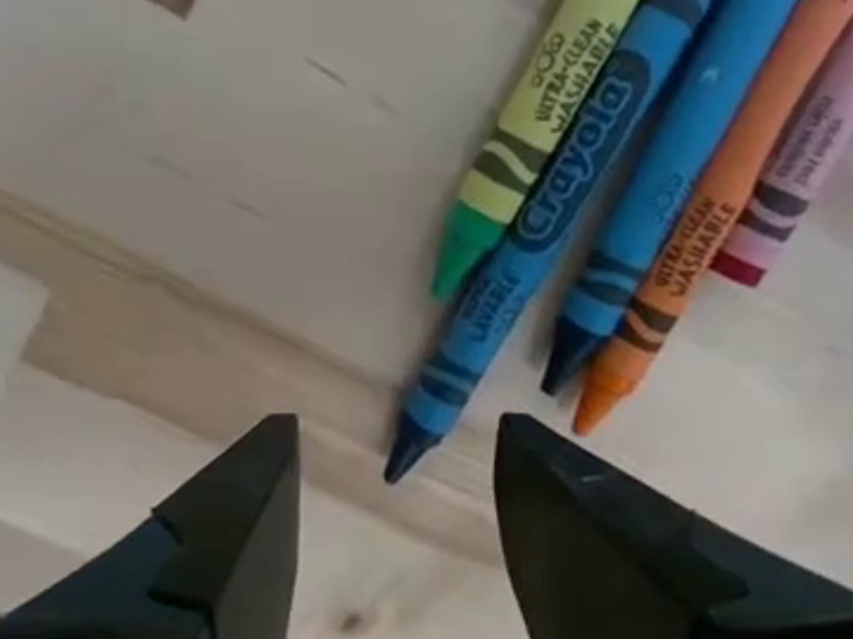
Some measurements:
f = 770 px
When laying out callouts, which side of the pink crayon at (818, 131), right or left, is nearer the gripper?
left

If a plan requires the pink crayon to be right of the gripper in the camera view, is that requirement met?
yes

